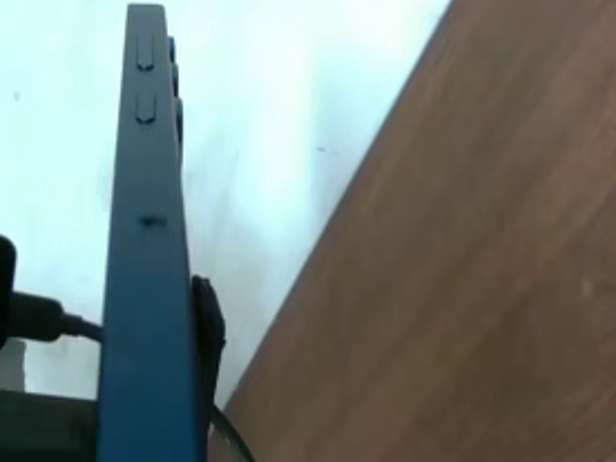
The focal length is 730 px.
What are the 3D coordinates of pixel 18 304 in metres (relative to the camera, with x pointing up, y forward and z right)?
(-0.024, 0.226, -0.095)

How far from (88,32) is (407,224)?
21.7cm

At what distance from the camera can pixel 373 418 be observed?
1.571ft

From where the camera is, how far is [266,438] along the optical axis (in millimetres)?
600

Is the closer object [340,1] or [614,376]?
[614,376]

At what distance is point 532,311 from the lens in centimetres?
37.9

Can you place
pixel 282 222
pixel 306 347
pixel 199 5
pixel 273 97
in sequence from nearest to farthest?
pixel 199 5 < pixel 273 97 < pixel 282 222 < pixel 306 347

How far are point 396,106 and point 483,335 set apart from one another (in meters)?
0.15

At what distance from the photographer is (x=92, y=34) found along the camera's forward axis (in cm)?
35.9

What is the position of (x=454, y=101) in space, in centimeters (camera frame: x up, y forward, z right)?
(7.0, 42.8, 7.7)

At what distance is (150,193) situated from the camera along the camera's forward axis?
4.61 inches

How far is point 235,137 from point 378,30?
9.9cm

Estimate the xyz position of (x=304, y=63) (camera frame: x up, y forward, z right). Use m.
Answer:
(0.094, 0.424, -0.004)

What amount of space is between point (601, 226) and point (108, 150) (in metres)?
0.25

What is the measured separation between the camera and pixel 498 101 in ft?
1.31

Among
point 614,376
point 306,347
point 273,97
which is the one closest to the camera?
point 614,376

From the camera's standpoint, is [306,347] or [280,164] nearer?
[280,164]

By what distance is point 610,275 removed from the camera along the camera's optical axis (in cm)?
34.5

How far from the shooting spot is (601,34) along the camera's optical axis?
0.35 m

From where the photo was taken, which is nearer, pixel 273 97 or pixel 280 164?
pixel 273 97

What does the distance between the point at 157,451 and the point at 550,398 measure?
1.052 ft

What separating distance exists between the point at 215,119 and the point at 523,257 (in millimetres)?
182

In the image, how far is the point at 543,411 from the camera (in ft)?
1.21
